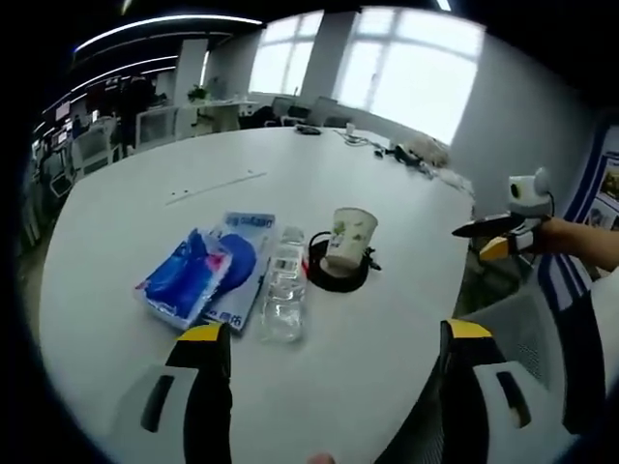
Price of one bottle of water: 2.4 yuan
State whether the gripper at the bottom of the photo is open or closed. Open
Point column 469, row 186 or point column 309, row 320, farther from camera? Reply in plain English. For point column 469, row 186 versus point column 309, row 320, the deeper object is point column 469, row 186.
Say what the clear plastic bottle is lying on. The clear plastic bottle is lying on the white table.
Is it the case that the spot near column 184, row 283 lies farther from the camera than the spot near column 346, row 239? no
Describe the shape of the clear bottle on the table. Roughly cylindrical
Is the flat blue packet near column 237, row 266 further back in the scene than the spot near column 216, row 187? no
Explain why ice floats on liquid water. Ice floats because it is less dense than liquid water.
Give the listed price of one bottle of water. 2.4 yuan
